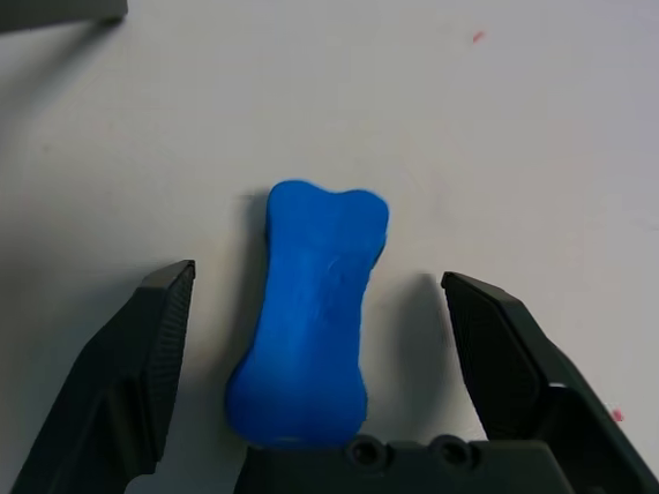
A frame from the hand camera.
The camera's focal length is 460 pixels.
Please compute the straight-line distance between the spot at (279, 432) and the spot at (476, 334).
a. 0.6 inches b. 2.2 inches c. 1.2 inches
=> b.
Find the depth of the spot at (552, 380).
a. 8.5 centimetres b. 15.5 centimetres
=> a.
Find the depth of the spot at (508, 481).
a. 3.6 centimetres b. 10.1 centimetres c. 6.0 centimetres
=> c.
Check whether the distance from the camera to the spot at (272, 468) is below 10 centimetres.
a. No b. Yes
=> b.
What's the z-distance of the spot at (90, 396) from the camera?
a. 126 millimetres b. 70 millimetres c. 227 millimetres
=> b.
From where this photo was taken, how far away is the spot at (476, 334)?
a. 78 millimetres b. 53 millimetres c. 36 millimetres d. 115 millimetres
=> d.
